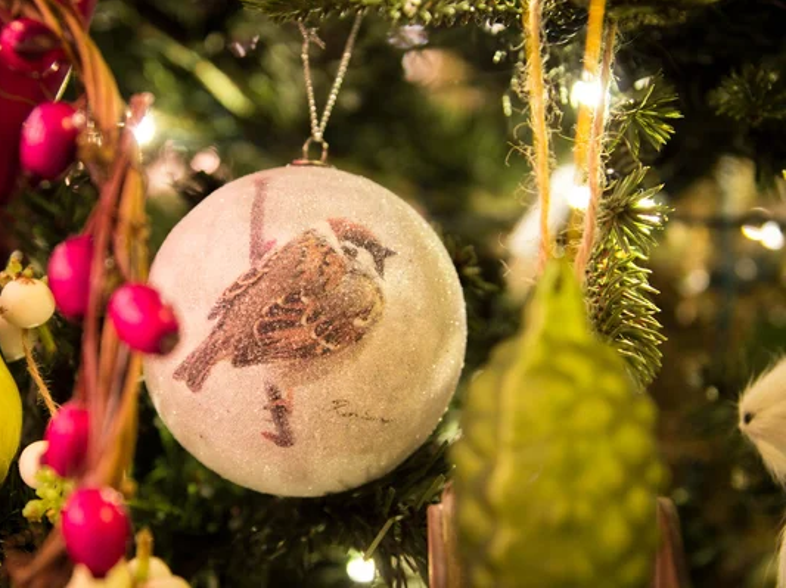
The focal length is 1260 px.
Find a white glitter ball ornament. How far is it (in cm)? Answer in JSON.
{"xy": [305, 332], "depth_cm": 30.7}
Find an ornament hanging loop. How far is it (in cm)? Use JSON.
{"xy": [332, 96], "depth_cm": 34.8}
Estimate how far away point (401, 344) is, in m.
0.311
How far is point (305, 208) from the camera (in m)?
0.316
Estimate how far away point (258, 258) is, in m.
0.310
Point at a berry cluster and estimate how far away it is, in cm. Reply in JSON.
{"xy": [75, 301], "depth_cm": 24.7}
